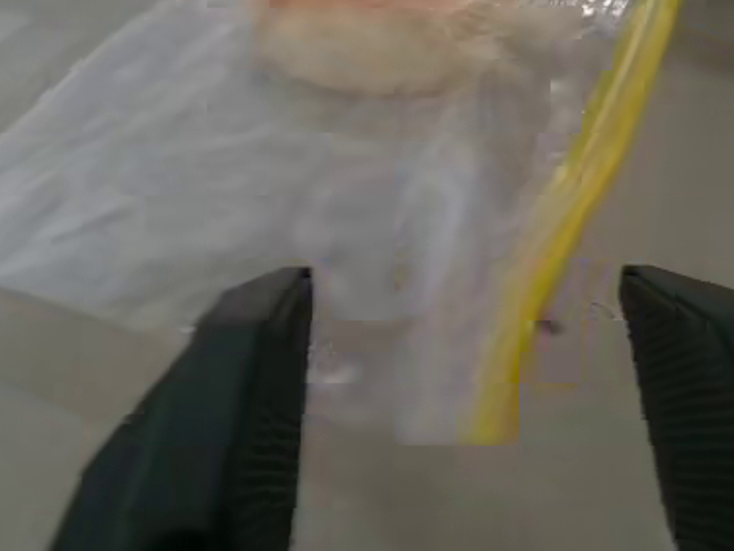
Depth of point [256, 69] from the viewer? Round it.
9 in.
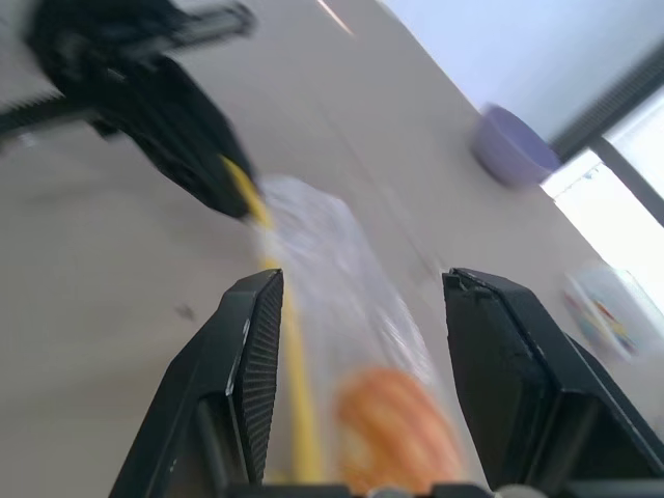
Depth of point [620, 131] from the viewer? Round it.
32 in.
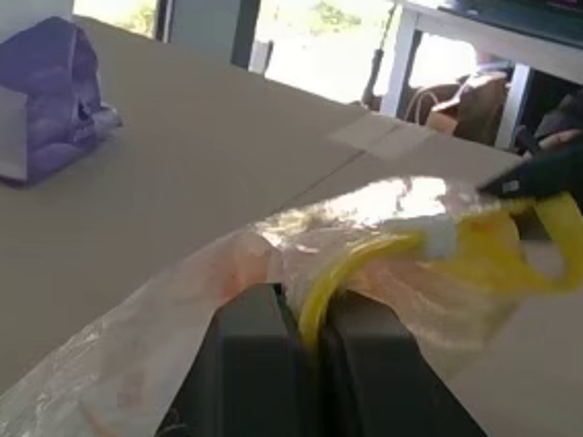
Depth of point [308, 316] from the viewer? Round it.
3 in.
